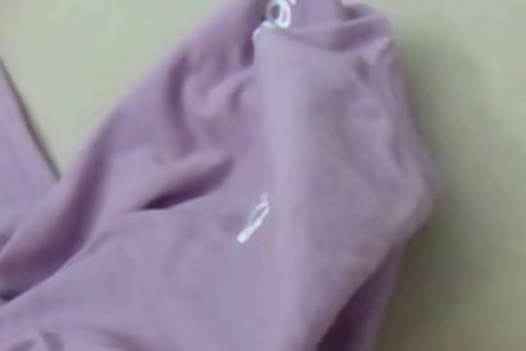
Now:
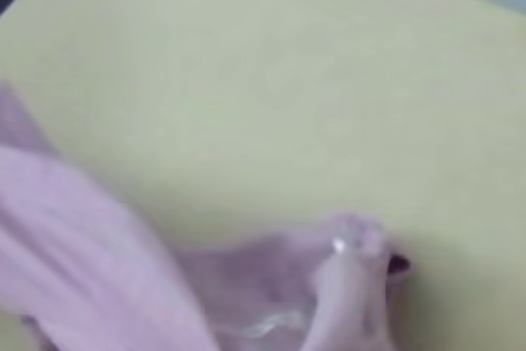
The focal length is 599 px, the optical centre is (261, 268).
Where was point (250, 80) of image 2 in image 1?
out of view
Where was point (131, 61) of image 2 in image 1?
out of view
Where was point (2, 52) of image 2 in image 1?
out of view
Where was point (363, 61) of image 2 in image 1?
out of view
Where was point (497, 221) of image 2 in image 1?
out of view
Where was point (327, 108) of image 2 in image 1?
out of view
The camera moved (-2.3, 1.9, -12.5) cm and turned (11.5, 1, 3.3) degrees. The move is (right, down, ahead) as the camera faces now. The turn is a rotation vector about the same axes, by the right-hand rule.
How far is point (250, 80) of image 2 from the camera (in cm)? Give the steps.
In image 1: out of view, so can't triangulate
Estimated depth ≈ 43.4 cm
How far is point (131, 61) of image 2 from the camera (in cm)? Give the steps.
In image 1: out of view, so can't triangulate
Estimated depth ≈ 49.8 cm
